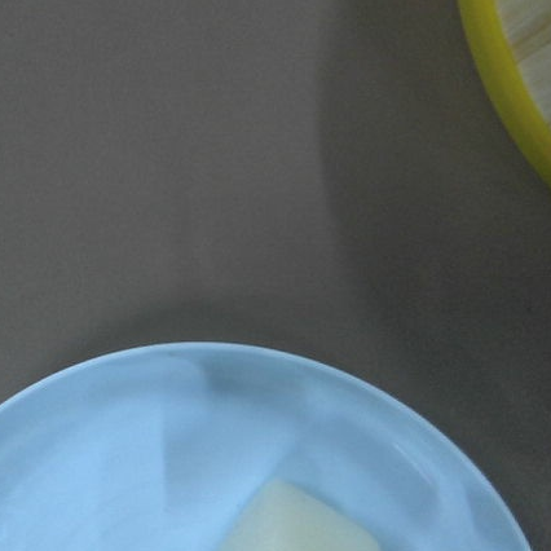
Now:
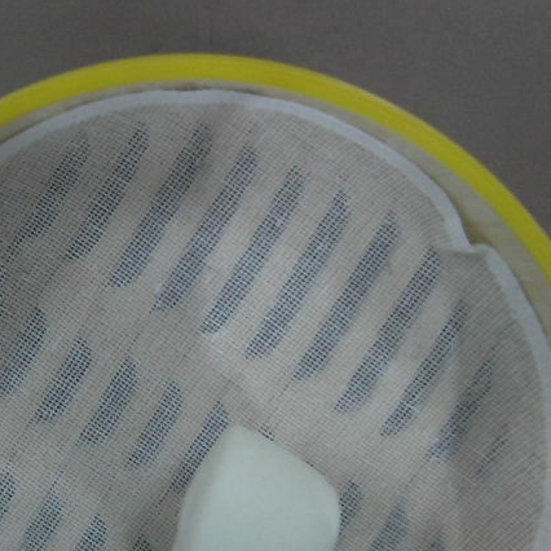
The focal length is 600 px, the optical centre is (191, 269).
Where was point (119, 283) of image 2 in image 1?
out of view
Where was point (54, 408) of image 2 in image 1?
out of view
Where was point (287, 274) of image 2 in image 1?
out of view
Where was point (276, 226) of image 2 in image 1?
out of view
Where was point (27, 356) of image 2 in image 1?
out of view
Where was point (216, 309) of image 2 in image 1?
out of view
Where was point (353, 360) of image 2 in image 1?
out of view
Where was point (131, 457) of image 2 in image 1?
out of view
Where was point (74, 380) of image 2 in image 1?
out of view
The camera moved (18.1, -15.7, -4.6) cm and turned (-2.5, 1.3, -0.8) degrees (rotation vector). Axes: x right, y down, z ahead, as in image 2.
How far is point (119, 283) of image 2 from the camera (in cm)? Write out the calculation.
In image 1: out of view, so can't triangulate
Estimated depth ≈ 18.3 cm
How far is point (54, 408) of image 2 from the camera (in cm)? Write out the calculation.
In image 1: out of view, so can't triangulate
Estimated depth ≈ 18.6 cm
